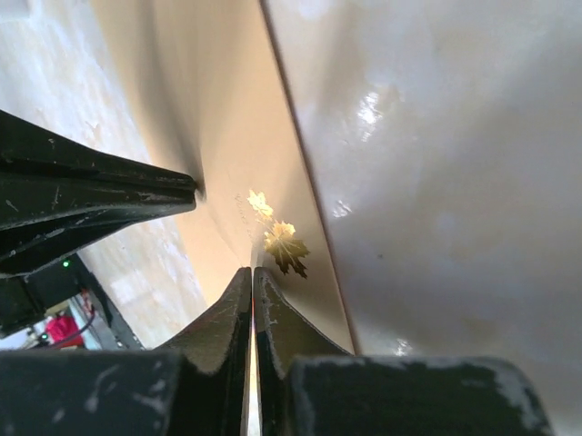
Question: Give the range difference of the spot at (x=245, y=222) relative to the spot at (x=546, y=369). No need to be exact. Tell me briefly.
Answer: About 6 centimeters further away.

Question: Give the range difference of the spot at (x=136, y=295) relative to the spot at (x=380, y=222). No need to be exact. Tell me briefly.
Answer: About 26 centimeters further away.

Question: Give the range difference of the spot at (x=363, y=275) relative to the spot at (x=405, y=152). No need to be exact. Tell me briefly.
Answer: About 3 centimeters further away.

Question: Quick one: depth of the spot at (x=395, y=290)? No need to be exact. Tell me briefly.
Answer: The camera is 10 centimeters from the spot at (x=395, y=290).

